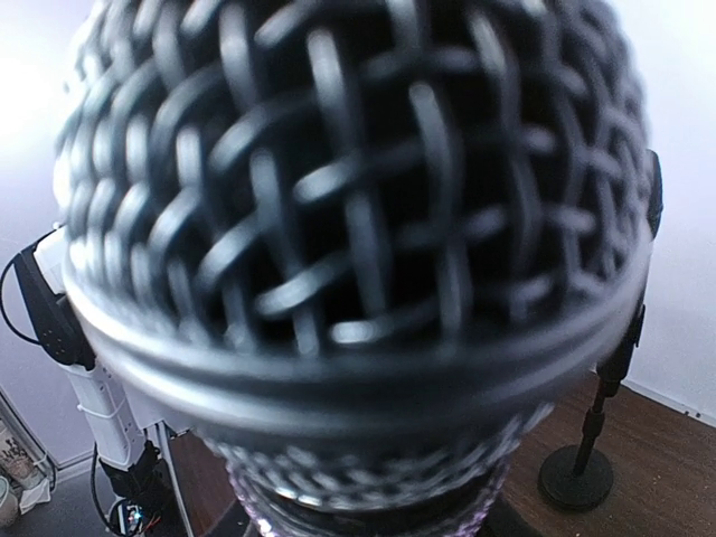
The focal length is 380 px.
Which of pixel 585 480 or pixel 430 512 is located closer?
pixel 430 512

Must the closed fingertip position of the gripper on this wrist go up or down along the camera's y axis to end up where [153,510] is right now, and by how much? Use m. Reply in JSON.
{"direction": "down", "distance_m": 0.333}

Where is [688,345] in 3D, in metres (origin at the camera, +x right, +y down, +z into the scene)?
(0.521, 0.127, 0.445)

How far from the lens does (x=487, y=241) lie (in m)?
0.05

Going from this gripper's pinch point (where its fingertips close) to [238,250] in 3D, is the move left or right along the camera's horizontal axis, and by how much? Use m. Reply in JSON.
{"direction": "left", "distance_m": 0.018}

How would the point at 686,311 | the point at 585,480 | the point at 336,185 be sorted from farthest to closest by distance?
the point at 686,311
the point at 585,480
the point at 336,185

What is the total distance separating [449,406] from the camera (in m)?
0.05

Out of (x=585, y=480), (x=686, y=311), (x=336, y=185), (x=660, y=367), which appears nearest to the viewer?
(x=336, y=185)

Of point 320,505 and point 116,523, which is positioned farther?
point 116,523

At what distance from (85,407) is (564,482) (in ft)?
2.05

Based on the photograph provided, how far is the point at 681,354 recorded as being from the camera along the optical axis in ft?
1.50

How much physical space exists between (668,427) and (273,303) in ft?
2.21

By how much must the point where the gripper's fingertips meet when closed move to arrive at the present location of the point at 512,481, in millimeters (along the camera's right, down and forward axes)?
(208, 248, 354)

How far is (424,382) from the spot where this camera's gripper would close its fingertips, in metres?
0.06

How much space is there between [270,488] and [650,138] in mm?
597

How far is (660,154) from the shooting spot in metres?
0.41

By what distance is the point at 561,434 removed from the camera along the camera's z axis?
495 mm

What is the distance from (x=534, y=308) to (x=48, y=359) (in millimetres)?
780

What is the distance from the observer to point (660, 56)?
0.35 metres

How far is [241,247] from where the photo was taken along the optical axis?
1.93 inches

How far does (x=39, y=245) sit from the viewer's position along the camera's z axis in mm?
257

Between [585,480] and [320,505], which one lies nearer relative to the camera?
[320,505]

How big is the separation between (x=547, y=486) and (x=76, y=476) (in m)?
0.84

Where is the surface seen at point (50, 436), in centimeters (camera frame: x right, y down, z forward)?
(-63.8, 34.8, 53.5)

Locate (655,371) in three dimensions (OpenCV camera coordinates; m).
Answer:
(0.509, 0.185, 0.510)

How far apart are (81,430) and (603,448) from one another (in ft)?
3.08

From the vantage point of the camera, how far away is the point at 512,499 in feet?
1.38
